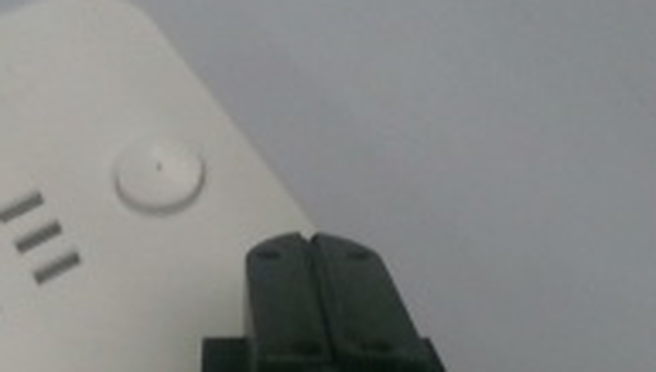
Q1. the depth at pixel <524, 104>?
A1. 18.8cm

Q2. need distance the white power strip at <18, 254> to pixel <11, 332>
A2. 1.3cm

Q3. Checking: how far is pixel <63, 29> from pixel <374, 189>?
A3. 7.3cm

